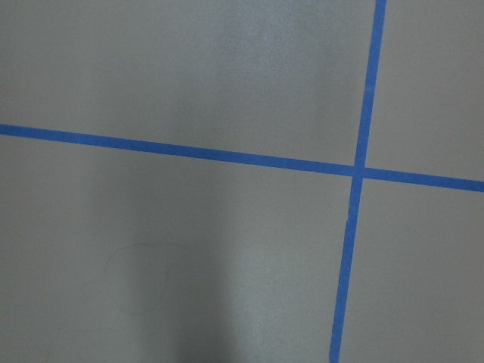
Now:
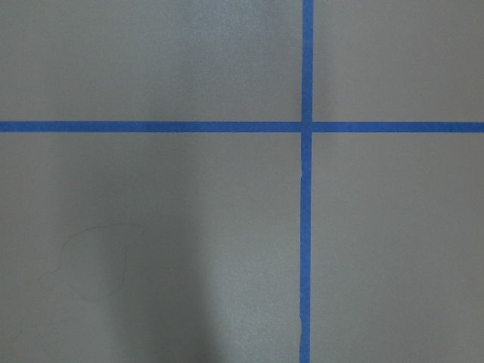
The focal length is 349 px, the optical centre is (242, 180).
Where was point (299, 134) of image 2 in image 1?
[350, 178]
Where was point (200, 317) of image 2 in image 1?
[230, 344]
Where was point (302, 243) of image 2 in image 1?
[339, 285]
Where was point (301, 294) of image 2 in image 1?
[332, 335]
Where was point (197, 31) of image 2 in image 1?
[262, 67]
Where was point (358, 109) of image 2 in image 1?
[412, 160]
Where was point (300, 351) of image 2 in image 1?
out of view
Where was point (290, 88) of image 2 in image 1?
[346, 133]
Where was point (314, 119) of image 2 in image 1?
[366, 166]
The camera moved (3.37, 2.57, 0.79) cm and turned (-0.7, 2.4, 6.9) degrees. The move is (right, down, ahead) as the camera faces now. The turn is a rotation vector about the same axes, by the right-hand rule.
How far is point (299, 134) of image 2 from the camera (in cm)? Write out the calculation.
Match in image 1: (350, 178)
Lens distortion: small
Corrected for the turn = (350, 178) rotated by (0.7, -2.4, -6.9) degrees = (333, 162)
Shift in x = 333 - 299 = 34 px
Pixels from centre = 333 - 242 = 91 px
Depth = (focal length · move right - pixels from centre · move ahead) / shift = (349 · 3.37 - 91 · 0.79) / 34 = (1176.13 - 71.89) / 34 = 1104.24 / 34 = 32.5 cm
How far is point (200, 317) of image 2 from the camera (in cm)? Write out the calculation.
Match in image 1: (230, 344)
Lens distortion: small
Corrected for the turn = (230, 344) rotated by (0.7, -2.4, -6.9) degrees = (235, 340)
Shift in x = 235 - 200 = 35 px
Pixels from centre = 235 - 242 = -7 px
Depth = (focal length · move right - pixels from centre · move ahead) / shift = (349 · 3.37 - (-7) · 0.79) / 35 = (1176.13 - (-5.53)) / 35 = 1181.66 / 35 = 33.8 cm
